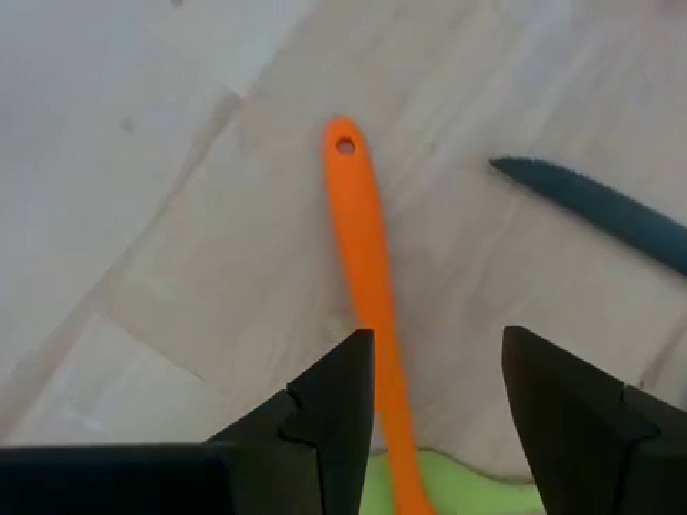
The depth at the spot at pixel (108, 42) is 164 millimetres.
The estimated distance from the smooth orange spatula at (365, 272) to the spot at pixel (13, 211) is 122 millimetres.
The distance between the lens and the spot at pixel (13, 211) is 169 millimetres.
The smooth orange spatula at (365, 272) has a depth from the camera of 163 millimetres.
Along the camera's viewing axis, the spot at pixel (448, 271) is 171 millimetres out.
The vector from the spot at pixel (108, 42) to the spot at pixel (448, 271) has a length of 141 millimetres.
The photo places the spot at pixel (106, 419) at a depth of 175 millimetres.
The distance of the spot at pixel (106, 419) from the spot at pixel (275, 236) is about 90 millimetres.
